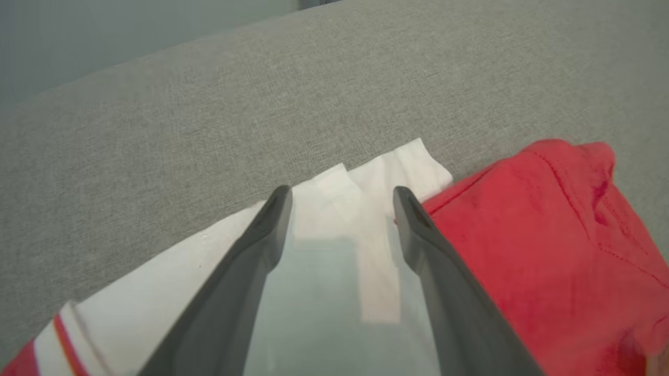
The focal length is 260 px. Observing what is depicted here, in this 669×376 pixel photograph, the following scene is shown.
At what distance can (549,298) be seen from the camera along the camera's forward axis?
111 millimetres

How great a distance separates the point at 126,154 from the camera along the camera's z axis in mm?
157

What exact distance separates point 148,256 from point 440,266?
145 millimetres

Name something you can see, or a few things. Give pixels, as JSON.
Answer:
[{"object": "white panel", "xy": [156, 292]}]

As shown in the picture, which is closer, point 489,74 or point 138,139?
point 138,139

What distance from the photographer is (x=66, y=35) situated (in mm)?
364

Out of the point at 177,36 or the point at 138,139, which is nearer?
the point at 138,139

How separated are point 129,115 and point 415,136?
193 mm

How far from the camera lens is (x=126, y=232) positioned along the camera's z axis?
13.8 centimetres

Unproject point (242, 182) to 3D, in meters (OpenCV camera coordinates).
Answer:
(-0.054, 0.002, 0.151)

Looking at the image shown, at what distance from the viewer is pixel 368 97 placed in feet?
0.59

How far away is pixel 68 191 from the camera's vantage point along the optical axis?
0.15 metres

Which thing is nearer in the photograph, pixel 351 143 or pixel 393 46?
pixel 351 143

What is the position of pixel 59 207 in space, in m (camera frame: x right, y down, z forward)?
(-0.161, 0.017, 0.143)

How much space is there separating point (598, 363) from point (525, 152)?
0.10m

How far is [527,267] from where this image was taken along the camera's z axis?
11.5cm

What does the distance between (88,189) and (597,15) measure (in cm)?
44.2

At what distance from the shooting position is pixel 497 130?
6.79 inches
